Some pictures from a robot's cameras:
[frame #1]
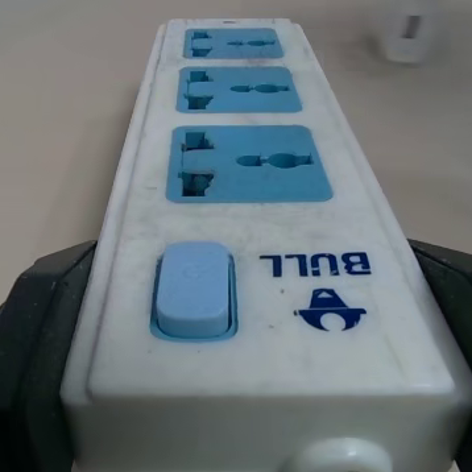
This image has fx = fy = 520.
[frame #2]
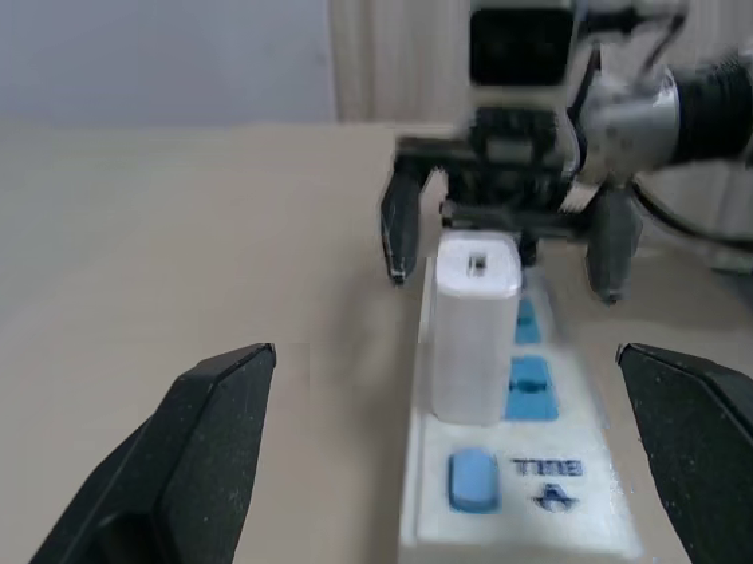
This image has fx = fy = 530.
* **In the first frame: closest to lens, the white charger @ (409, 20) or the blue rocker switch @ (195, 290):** The blue rocker switch.
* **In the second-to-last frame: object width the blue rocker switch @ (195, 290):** 1.2 centimetres.
